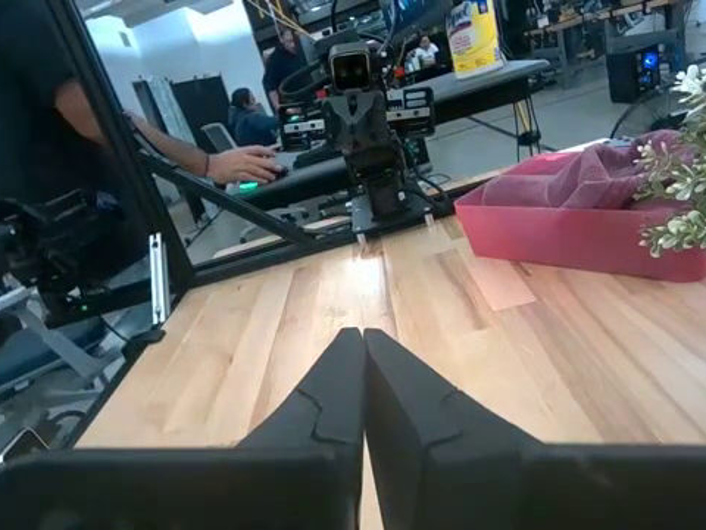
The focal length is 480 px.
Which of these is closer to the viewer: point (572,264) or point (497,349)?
Point (497,349)
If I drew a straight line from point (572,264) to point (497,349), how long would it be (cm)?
13.8 centimetres
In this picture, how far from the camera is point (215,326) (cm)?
62.2 centimetres
